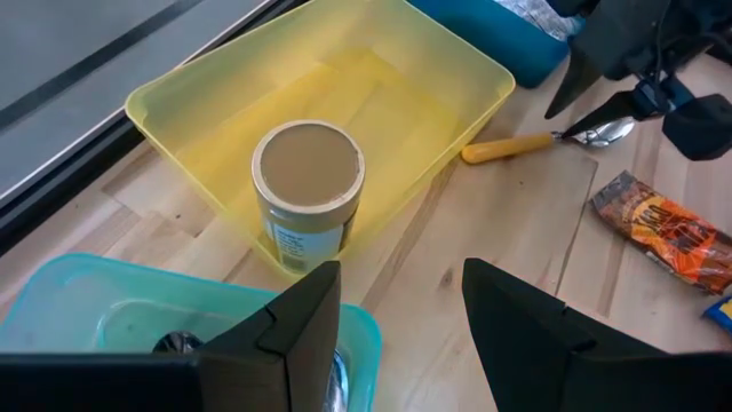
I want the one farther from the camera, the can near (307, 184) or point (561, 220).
Point (561, 220).
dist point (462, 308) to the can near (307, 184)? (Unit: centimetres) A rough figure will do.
17 cm.
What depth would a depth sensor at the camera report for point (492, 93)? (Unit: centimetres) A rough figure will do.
34 cm.
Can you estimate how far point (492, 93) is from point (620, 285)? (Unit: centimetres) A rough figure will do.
20 cm.
